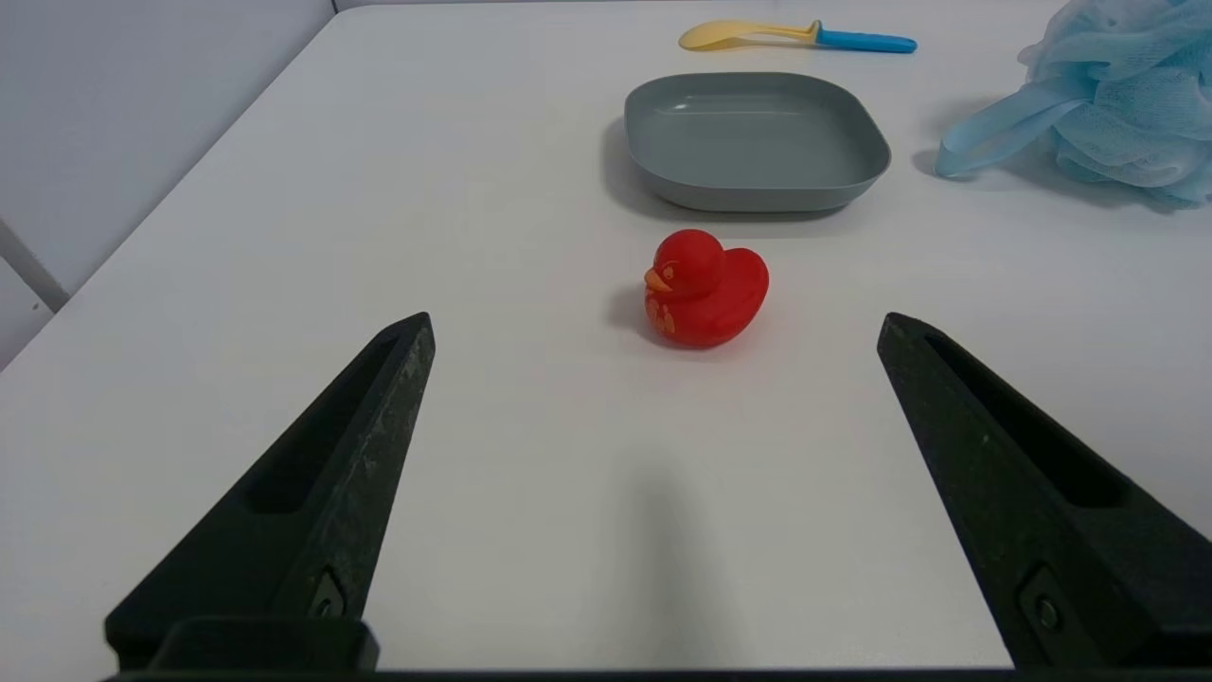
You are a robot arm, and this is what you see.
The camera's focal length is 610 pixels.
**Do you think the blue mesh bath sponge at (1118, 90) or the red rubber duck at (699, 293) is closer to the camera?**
the red rubber duck

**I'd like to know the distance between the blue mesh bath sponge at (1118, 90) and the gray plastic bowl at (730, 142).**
around 183 mm

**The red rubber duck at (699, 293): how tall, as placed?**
around 34 mm

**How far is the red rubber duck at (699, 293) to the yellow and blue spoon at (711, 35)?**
around 319 mm

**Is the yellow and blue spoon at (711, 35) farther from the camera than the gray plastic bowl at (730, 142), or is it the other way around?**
the yellow and blue spoon

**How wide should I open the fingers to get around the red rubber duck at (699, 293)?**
around 45 mm

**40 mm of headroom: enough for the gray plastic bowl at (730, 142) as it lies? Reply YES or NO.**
YES

